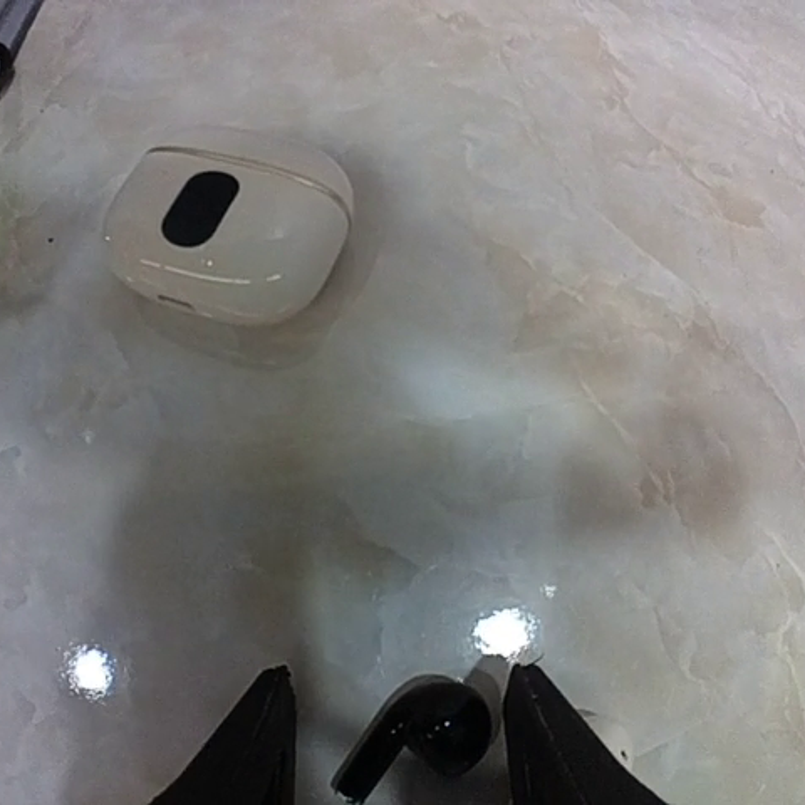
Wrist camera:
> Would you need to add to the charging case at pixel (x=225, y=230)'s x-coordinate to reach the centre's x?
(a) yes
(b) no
a
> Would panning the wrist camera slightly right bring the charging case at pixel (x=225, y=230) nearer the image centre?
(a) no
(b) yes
a
